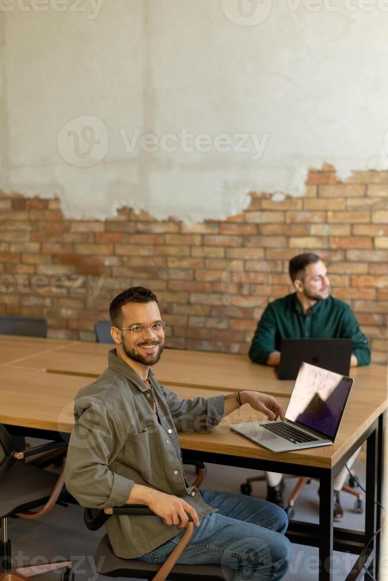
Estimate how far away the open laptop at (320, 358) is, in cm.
308.2
